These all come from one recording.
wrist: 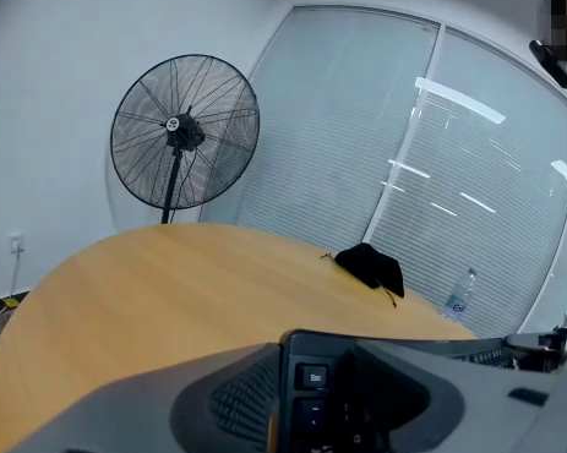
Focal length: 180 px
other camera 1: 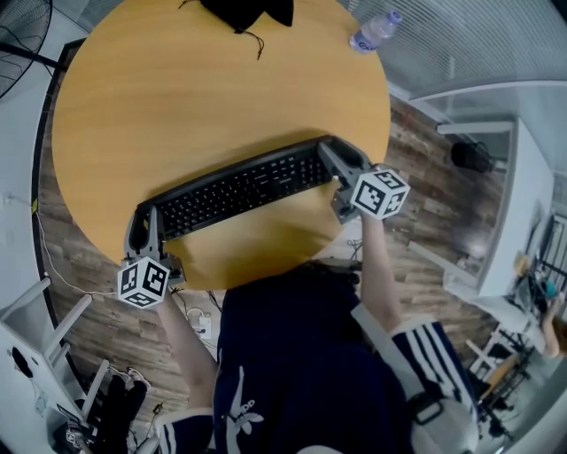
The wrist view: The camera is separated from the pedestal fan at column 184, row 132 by 0.816 metres.
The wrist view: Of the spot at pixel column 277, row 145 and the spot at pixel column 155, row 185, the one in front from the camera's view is the spot at pixel column 155, row 185.
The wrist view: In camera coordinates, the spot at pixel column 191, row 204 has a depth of 0.950 metres.
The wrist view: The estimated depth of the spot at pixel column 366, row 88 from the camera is 0.816 metres.
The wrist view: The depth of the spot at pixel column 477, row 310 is 0.544 metres.
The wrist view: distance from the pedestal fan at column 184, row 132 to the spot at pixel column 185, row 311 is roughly 0.894 metres
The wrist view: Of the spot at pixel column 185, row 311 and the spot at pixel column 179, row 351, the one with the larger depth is the spot at pixel column 185, row 311.
